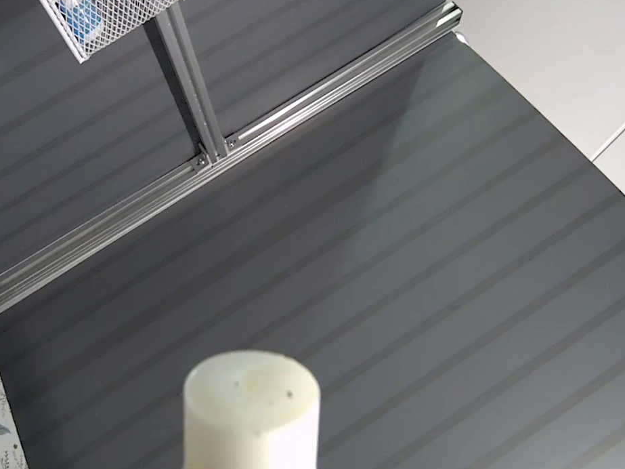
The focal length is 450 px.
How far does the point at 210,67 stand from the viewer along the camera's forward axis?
619mm

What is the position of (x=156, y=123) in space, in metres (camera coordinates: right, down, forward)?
(-0.230, -0.152, 0.643)

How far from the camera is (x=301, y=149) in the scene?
0.787m

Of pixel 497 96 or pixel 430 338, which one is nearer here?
pixel 430 338

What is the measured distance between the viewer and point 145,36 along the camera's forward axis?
526 mm

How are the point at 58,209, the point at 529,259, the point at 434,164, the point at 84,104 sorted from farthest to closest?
1. the point at 434,164
2. the point at 529,259
3. the point at 58,209
4. the point at 84,104

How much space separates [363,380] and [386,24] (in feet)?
1.759

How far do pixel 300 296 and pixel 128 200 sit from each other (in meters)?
0.323

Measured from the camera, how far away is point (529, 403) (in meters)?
0.643

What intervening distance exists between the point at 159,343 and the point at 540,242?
1.908 feet

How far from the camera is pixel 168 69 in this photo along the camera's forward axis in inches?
22.95

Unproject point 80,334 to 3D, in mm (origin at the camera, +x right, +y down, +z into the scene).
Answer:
(-372, 149, 681)

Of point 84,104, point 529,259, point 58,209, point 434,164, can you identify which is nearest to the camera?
point 84,104

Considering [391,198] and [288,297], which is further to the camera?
[391,198]

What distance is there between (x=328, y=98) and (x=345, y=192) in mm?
164

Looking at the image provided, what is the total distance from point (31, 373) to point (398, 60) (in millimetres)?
783

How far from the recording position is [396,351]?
66.8 centimetres

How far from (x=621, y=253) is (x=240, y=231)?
548mm

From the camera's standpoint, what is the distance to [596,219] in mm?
730

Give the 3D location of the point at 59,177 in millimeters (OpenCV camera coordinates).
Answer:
(-365, -76, 610)

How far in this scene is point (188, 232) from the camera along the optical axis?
2.421ft

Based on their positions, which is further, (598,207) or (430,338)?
(598,207)

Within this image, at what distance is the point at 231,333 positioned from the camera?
2.230 ft
